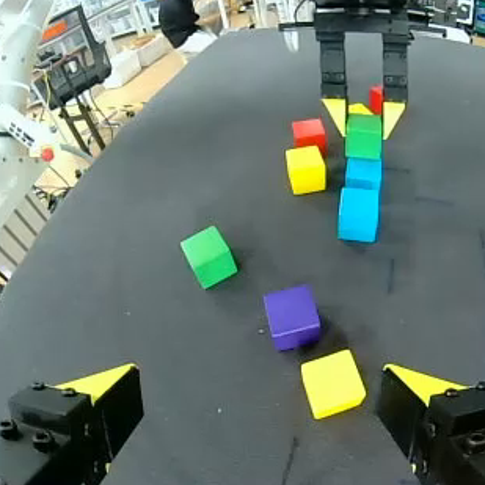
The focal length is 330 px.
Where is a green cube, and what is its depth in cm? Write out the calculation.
Pixel: (207, 253)
Edges: (197, 233), (221, 279)
Span in the image = sqrt((221 - 197)^2 + (279 - 233)^2) = 52 px
Actual span: about 3.9 cm
Distance from the camera = focal length * actual span / span in the image = 330 * 3.9 / 52 = 24.8 cm
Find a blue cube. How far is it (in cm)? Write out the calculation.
Pixel: (358, 203)
Edges: (355, 240), (362, 188)
Span in the image = sqrt((362 - 355)^2 + (240 - 188)^2) = 52 px
Actual span: about 4.1 cm
Distance from the camera = focal length * actual span / span in the image = 330 * 4.1 / 52 = 26.0 cm
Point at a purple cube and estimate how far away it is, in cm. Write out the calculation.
Pixel: (295, 324)
Edges: (285, 289), (300, 345)
Span in the image = sqrt((300 - 285)^2 + (345 - 289)^2) = 58 px
Actual span: about 3.7 cm
Distance from the camera = focal length * actual span / span in the image = 330 * 3.7 / 58 = 21.1 cm
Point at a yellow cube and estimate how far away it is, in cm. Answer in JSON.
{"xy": [333, 383], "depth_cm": 17.1}
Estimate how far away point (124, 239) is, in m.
0.299
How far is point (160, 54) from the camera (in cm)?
280.9
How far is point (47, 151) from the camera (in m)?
0.500
